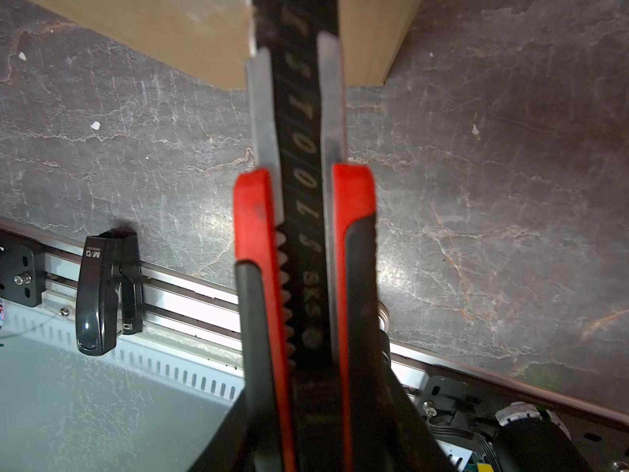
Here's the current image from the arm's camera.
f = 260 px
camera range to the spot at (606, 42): 17.5 cm
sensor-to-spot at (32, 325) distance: 31.2 cm
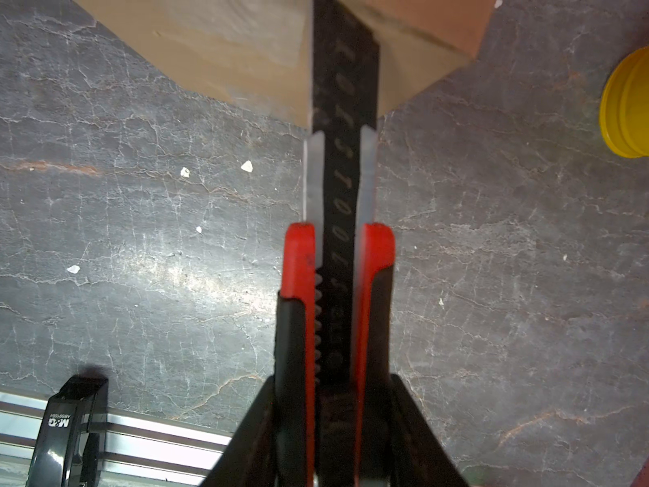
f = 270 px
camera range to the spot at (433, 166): 24.2 cm
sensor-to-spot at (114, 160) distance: 21.0 cm
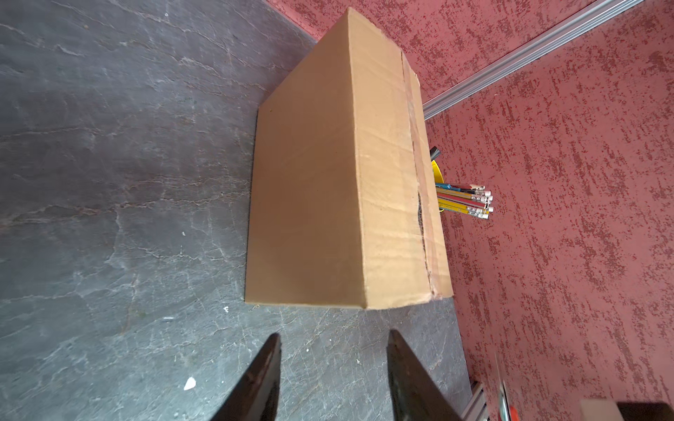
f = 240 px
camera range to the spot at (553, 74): 55.2 cm
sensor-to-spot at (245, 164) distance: 28.7 cm
